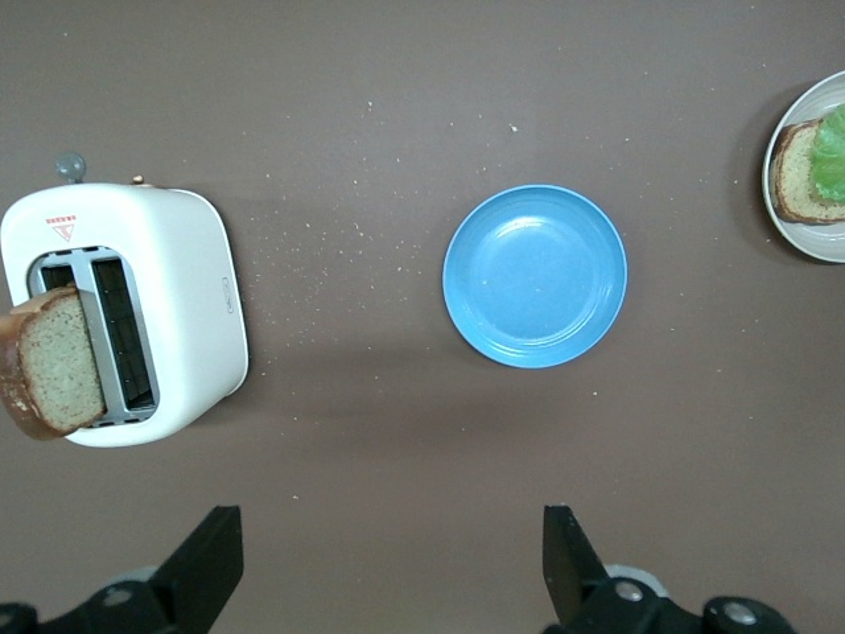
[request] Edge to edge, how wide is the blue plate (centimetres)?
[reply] approx. 19.7 centimeters
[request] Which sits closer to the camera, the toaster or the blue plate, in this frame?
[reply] the toaster
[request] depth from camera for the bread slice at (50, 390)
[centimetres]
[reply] approx. 37.3 centimeters
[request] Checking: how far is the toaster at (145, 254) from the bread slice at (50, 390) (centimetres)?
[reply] approx. 12.2 centimeters
